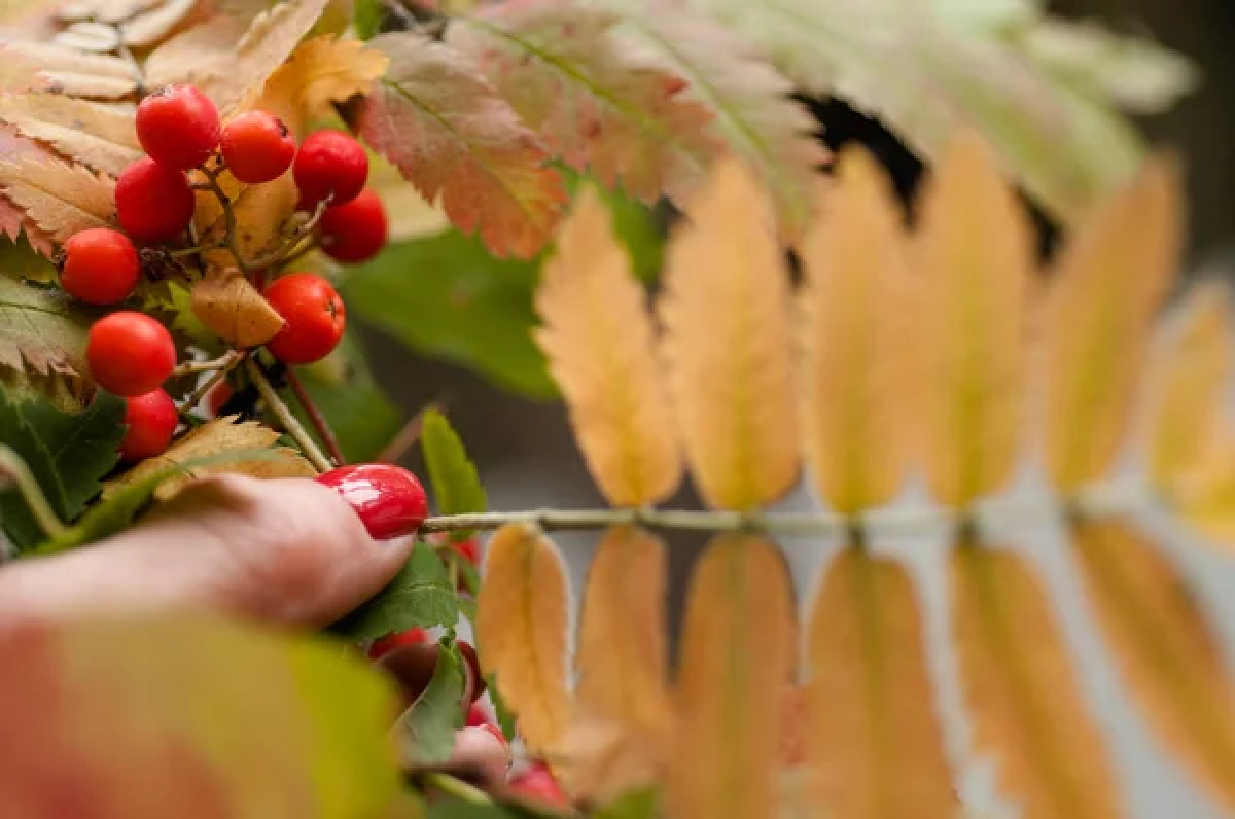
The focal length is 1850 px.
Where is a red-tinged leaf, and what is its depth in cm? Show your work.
Pixel: (462, 145)
Edges: (371, 42), (546, 241)
Span in pixels = √((546 − 371)² + (241 − 42)²) = 265 px
Real span ≈ 3.6 cm
Depth = focal length × real span ÷ span in pixels = 1850 × 3.6 ÷ 265 = 25.1 cm
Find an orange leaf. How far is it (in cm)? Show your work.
Pixel: (606, 361)
Edges: (581, 196), (643, 501)
Span in pixels = √((643 − 581)² + (501 − 196)²) = 311 px
Real span ≈ 3.4 cm
Depth = focal length × real span ÷ span in pixels = 1850 × 3.4 ÷ 311 = 20.2 cm
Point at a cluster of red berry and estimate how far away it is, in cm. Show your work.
Pixel: (167, 219)
Edges: (93, 375), (315, 132)
Span in pixels = √((315 − 93)² + (375 − 132)²) = 329 px
Real span ≈ 4.1 cm
Depth = focal length × real span ÷ span in pixels = 1850 × 4.1 ÷ 329 = 23.1 cm
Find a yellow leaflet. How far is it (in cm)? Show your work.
Pixel: (972, 324)
Edges: (964, 505), (972, 134)
Span in pixels = √((972 − 964)² + (505 − 134)²) = 371 px
Real span ≈ 3.8 cm
Depth = focal length × real span ÷ span in pixels = 1850 × 3.8 ÷ 371 = 18.9 cm
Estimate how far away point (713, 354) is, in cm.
19.4
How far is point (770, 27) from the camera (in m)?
0.308
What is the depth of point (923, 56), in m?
0.317
